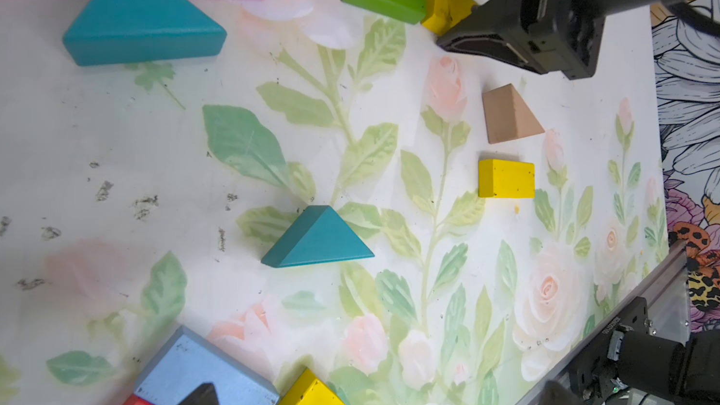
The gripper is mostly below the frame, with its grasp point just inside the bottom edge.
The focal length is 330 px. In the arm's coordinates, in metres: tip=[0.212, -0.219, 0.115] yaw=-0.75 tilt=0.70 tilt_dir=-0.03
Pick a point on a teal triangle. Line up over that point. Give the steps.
Teal triangle: pixel (320, 238)
Where the gripper would land: (280, 307)
Gap right in the image ≈ 0.013 m
Gap up in the image ≈ 0.038 m
Image right, in the arm's axes = (cos(yaw), sin(yaw)) = (cos(-0.75), sin(-0.75)) = (0.732, -0.682)
Image up, in the arm's axes = (-sin(yaw), cos(yaw)) = (0.682, 0.732)
Move = gap right × image right + gap up × image up = 0.013 × (0.732, -0.682) + 0.038 × (0.682, 0.732) = (0.035, 0.019) m
New position = tip + move = (0.212, -0.219) + (0.035, 0.019) = (0.247, -0.200) m
Distance to move = √(0.035² + 0.019²) = 0.040 m
Lined up to begin with (within 0.02 m)? 0.040 ≥ 0.02, so no
